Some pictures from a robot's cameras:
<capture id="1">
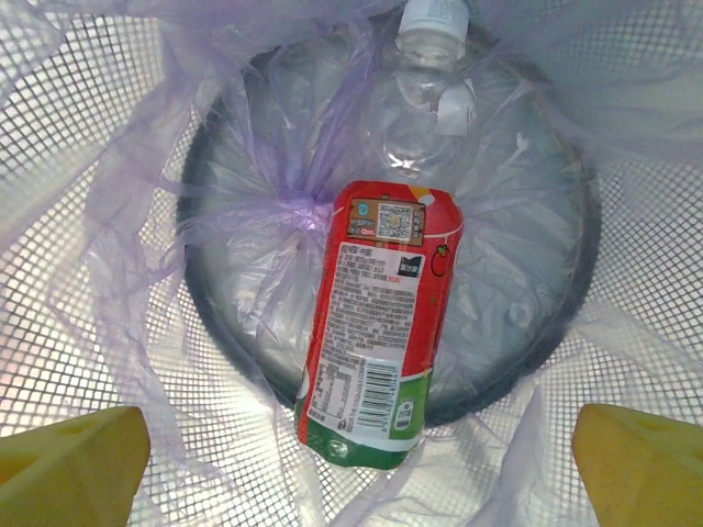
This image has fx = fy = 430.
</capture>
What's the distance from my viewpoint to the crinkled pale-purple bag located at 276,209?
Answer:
235mm.
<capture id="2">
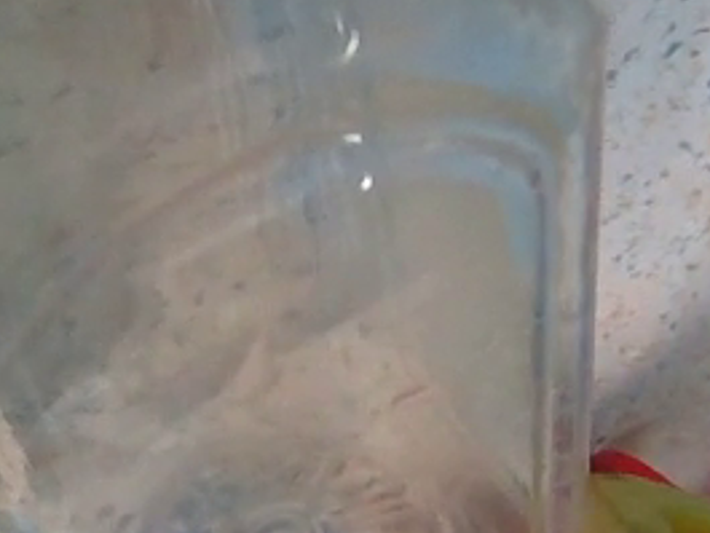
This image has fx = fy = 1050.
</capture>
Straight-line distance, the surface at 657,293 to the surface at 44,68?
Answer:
138mm.
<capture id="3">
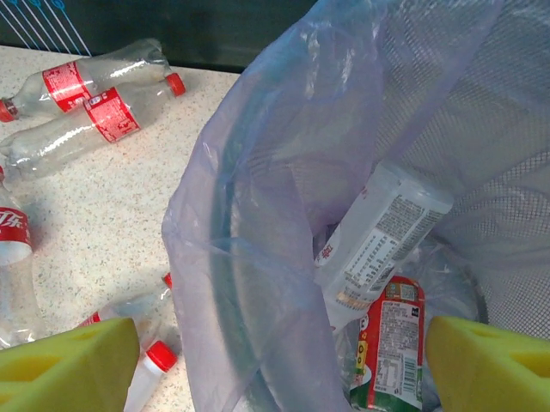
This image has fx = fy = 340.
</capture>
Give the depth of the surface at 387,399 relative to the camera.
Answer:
277mm.
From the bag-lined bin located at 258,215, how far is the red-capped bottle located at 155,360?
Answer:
283mm.
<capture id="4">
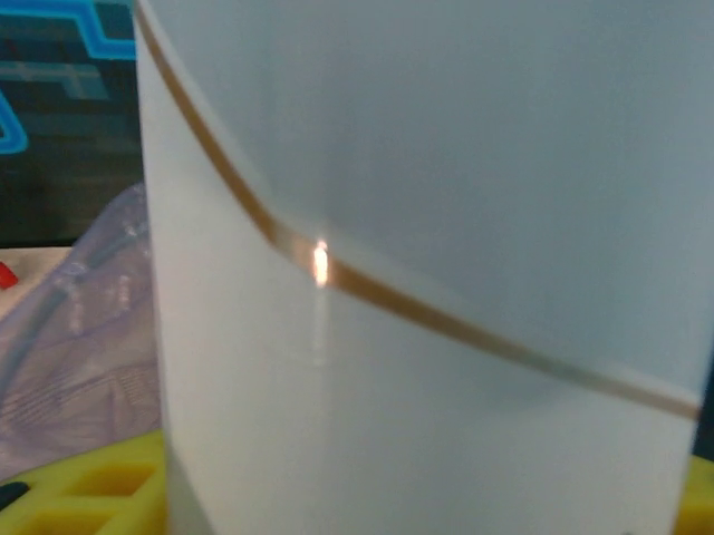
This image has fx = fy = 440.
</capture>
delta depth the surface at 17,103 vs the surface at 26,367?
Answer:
217mm.
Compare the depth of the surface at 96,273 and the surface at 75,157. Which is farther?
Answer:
The surface at 75,157.
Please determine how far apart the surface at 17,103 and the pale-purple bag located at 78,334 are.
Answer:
326mm.
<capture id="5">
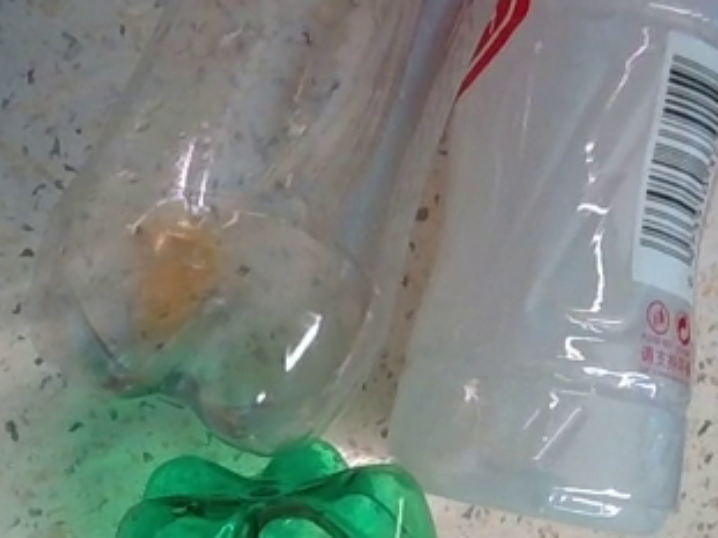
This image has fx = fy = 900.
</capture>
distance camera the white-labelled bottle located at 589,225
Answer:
169mm.
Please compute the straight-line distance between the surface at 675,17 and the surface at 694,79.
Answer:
12mm.
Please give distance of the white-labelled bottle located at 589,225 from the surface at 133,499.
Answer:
106mm.
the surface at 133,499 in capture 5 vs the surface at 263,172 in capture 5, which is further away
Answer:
The surface at 133,499 in capture 5.
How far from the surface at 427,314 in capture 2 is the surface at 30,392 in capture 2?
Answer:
64mm.
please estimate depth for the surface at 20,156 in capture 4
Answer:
441mm.
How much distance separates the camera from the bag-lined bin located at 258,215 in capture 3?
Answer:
127mm.
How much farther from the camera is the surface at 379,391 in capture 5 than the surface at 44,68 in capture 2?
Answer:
109mm.
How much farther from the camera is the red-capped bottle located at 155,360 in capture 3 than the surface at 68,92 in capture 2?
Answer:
233mm.
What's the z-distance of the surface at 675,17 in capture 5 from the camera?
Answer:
177mm.
